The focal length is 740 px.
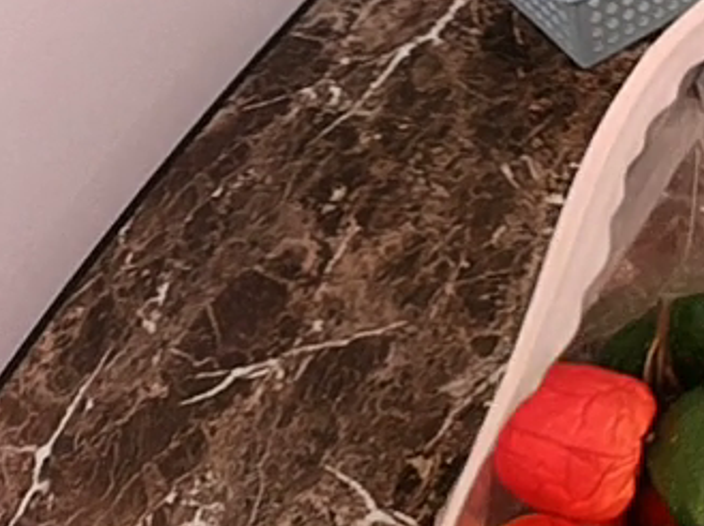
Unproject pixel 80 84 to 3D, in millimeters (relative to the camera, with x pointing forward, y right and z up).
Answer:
(564, -225, 143)

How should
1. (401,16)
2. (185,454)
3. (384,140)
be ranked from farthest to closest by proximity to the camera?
(401,16) → (384,140) → (185,454)

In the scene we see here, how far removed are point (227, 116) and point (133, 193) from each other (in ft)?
0.364

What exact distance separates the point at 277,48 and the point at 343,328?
0.308 metres

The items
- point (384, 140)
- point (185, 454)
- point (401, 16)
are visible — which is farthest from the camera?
point (401, 16)

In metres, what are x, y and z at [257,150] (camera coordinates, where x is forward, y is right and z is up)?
(0.605, -0.079, 0.093)

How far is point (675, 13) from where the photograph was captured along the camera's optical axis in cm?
51.5

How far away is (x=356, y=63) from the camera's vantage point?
618mm

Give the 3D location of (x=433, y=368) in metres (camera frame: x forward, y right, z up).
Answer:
(0.454, 0.050, -0.066)

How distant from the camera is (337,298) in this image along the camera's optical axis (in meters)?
0.505

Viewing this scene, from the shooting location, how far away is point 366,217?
53.0cm

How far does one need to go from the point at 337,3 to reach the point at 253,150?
0.592 ft

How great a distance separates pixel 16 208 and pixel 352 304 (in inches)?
11.48

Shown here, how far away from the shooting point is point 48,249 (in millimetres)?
599

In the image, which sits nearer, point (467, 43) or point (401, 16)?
point (467, 43)

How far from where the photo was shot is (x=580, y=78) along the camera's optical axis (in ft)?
1.726

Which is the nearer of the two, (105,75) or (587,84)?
(587,84)

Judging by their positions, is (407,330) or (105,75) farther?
(105,75)

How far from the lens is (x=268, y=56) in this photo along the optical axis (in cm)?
66.6

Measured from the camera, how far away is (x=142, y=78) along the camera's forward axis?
1.996ft

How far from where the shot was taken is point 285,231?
0.551 metres

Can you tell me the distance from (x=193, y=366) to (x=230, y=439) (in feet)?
0.219

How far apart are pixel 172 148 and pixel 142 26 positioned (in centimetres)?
12.2
